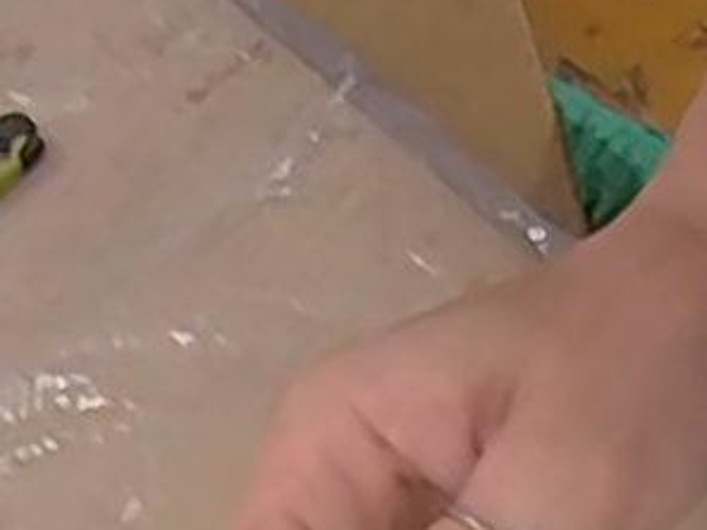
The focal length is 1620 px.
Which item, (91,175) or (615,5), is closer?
(91,175)

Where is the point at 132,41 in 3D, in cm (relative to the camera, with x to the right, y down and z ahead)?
(-6.7, -6.8, 49.8)

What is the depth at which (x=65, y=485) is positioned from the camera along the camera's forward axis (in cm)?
40.7

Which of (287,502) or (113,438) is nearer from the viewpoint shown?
(287,502)

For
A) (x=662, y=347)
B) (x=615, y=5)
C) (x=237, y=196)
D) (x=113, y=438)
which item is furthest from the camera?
(x=615, y=5)

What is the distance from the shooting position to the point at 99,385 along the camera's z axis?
1.365 feet

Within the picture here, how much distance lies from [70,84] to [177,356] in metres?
0.110

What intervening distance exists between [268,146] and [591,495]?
0.791 ft

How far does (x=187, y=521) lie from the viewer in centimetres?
40.0

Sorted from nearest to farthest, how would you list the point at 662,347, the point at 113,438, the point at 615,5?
the point at 662,347
the point at 113,438
the point at 615,5

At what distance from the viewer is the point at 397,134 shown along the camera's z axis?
0.465 metres

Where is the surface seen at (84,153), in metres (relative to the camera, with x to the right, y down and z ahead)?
(-0.077, -0.032, 0.471)

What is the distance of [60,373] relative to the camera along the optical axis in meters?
0.418

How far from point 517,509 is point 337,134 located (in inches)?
9.26

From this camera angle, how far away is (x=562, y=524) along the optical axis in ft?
0.795

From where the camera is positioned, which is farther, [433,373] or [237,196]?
[237,196]

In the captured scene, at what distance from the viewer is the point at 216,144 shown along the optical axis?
0.470 m

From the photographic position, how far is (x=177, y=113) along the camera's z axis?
48.0 centimetres

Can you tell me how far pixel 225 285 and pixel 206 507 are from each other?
0.200 feet

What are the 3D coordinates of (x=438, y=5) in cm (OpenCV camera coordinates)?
(4.8, -14.9, 92.2)

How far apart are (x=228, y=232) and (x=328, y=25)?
477 millimetres

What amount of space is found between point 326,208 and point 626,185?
20.20 inches

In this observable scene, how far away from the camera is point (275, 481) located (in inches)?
10.10
